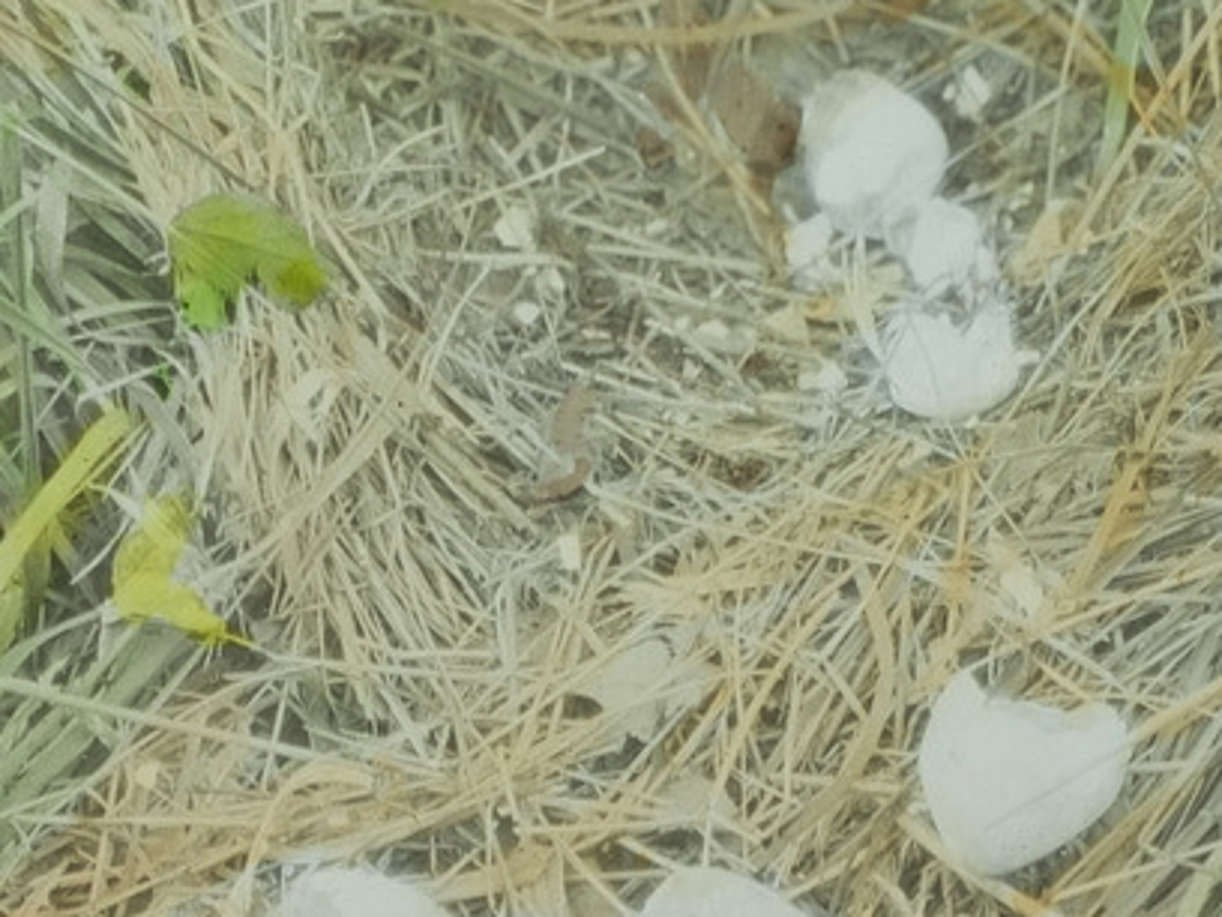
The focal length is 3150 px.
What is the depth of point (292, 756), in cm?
63.4
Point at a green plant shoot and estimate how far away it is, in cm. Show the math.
Location: (238, 259)
Endpoints: (172, 256), (318, 259)
Apparent span = √((318 − 172)² + (259 − 256)²) = 146 px
Real span ≈ 3.0 cm
Distance = focal length × real span / apparent span = 3150 × 3.0 / 146 = 64.7 cm
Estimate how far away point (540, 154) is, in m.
0.66
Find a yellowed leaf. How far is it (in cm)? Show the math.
Location: (157, 576)
Endpoints: (148, 501), (196, 639)
Apparent span = √((196 − 148)² + (639 − 501)²) = 146 px
Real span ≈ 2.9 cm
Distance = focal length × real span / apparent span = 3150 × 2.9 / 146 = 62.6 cm
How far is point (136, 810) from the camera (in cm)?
63.0
